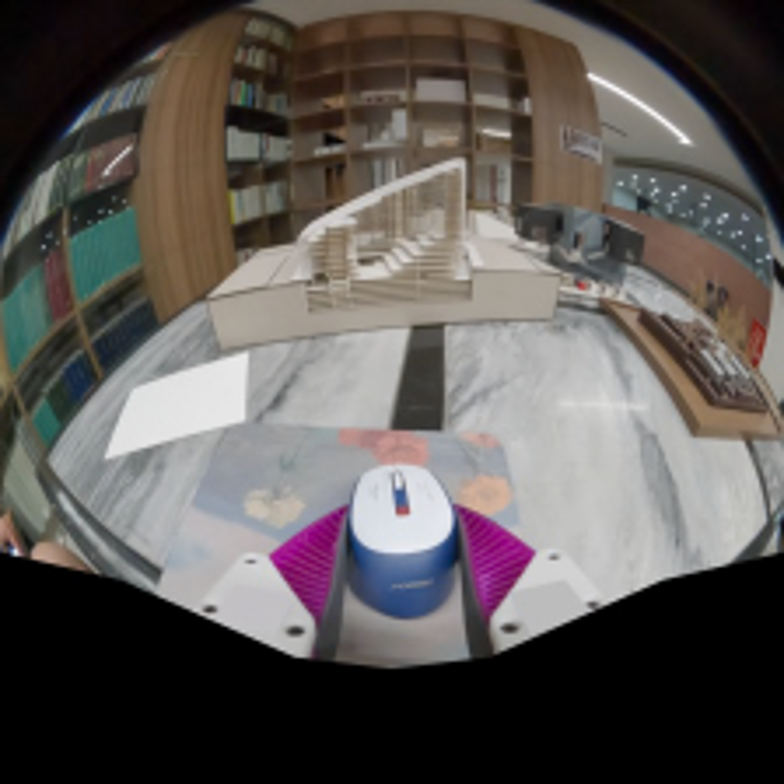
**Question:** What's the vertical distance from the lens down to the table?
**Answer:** around 0.193m

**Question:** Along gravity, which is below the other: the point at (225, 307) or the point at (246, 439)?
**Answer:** the point at (246, 439)

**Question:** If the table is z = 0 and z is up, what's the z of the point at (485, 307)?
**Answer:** around 0.026m

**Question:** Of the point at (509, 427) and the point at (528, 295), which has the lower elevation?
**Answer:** the point at (509, 427)

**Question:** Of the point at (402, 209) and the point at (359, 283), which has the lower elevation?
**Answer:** the point at (359, 283)

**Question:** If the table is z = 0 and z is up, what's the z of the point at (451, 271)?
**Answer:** around 0.083m

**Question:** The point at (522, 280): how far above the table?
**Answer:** around 0.072m

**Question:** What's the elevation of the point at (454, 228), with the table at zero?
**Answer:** around 0.146m

